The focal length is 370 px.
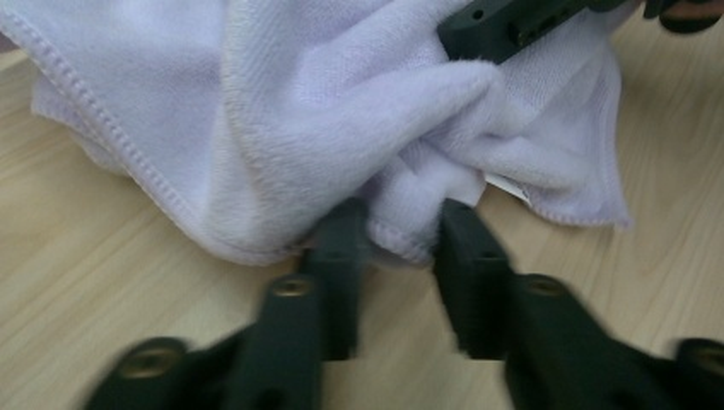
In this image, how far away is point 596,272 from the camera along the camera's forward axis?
14.7 centimetres

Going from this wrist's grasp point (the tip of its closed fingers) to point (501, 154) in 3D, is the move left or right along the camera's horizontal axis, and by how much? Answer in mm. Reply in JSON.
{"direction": "right", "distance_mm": 34}

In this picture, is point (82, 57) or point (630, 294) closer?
point (82, 57)

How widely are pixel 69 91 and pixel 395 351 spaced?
115 mm

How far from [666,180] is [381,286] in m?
0.154

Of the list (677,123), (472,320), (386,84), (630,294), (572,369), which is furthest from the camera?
(677,123)

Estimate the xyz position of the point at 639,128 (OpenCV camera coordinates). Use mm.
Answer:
(145, -40, 193)

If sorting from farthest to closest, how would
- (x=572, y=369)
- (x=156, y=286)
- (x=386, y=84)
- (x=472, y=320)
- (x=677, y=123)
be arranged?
(x=677, y=123) → (x=156, y=286) → (x=386, y=84) → (x=472, y=320) → (x=572, y=369)

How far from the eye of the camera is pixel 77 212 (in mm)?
125

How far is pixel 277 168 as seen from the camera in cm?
8.6

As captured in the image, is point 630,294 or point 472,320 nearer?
point 472,320

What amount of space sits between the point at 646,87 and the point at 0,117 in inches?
12.10

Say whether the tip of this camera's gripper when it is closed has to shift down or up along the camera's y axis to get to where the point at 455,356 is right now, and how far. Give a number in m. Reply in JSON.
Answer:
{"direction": "down", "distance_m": 0.043}

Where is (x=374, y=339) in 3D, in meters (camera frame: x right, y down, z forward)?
(0.004, 0.044, 0.122)

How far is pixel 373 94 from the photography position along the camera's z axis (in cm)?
9.5

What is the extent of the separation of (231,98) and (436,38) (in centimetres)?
5.9

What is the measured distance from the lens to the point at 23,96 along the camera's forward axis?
142 mm

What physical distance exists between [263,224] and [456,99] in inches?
2.30

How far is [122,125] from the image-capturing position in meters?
0.092

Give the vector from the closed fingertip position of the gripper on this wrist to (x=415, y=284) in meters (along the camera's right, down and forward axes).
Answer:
(0.010, 0.021, 0.019)

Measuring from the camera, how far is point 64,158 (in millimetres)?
133

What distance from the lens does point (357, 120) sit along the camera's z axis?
9.0cm

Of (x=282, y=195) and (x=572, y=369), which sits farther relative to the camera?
(x=282, y=195)

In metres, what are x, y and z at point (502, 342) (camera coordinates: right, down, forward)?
(0.028, 0.027, 0.073)

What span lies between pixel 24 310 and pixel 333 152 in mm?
105

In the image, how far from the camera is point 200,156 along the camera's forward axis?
0.100 metres

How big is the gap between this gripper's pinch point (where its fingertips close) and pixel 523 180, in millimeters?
50
